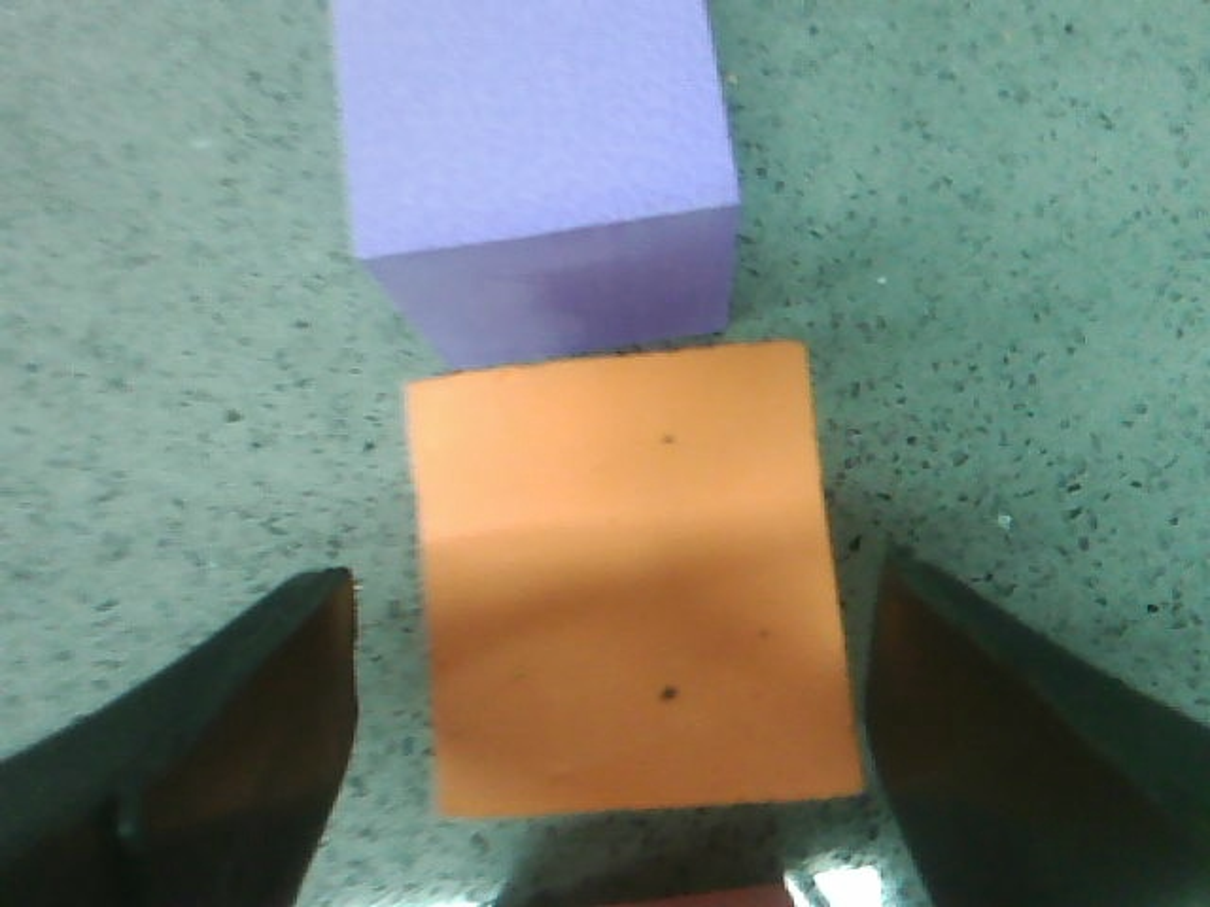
Side to side, the width of the orange cube @ (636, 633) is about 2 in.
Going straight from the orange cube @ (636, 633) to the purple cube @ (543, 193) covers 3 in.
Relative to the camera, the purple cube @ (543, 193) sits at a depth of 6 in.
